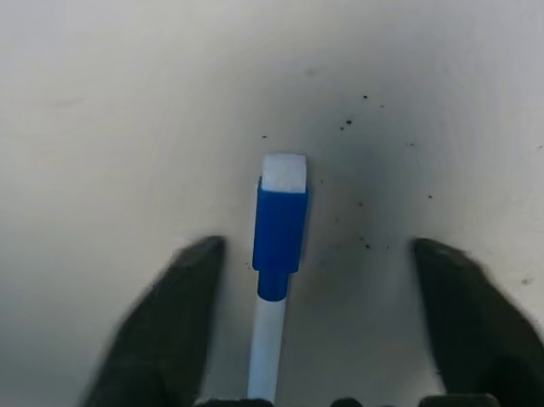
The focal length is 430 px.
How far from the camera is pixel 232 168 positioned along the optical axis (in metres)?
0.110

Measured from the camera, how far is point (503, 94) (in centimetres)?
10.3

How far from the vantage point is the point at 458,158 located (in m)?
0.110

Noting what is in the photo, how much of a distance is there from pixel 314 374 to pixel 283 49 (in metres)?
0.101

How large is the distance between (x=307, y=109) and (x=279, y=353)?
76 mm

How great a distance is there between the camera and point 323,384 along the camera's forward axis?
14.1 cm

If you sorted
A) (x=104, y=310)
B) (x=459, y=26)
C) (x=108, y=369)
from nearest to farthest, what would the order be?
1. (x=108, y=369)
2. (x=459, y=26)
3. (x=104, y=310)

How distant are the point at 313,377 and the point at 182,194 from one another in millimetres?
75

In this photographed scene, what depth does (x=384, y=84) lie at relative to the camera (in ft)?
0.335

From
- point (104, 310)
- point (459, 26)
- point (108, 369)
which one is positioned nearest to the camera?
point (108, 369)

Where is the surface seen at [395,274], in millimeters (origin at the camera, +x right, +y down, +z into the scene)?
(36, 21, 124)

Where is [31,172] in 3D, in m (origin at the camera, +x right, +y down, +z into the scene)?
(-0.061, -0.008, 0.109)

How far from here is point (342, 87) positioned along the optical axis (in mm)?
102

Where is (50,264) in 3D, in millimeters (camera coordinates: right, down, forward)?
(-63, 18, 120)

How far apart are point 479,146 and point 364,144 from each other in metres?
0.029

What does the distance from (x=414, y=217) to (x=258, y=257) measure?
4.4cm

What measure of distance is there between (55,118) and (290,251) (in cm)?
6.8

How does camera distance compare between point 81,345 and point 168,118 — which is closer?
point 168,118

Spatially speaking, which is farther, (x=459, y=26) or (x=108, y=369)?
(x=459, y=26)

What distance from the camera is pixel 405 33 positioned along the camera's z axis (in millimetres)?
98

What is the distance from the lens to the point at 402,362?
0.138 metres

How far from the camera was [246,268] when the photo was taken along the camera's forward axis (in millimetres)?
122

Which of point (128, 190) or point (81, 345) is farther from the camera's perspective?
point (81, 345)
